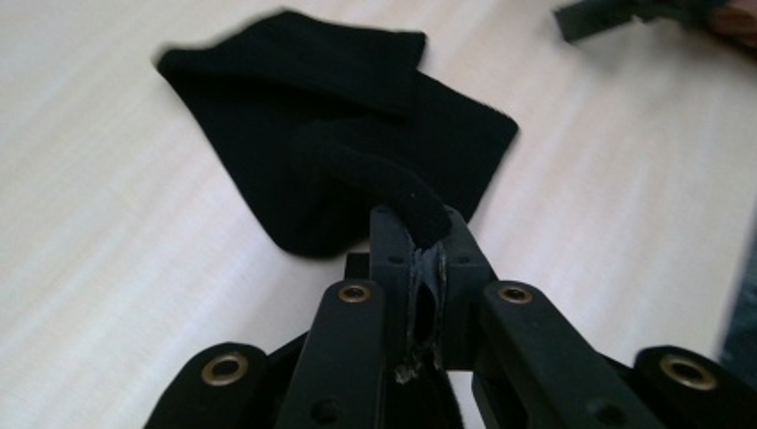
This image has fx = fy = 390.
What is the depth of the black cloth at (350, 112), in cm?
22.3
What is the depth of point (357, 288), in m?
0.076
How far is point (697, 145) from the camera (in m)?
0.227
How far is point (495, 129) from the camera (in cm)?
22.2
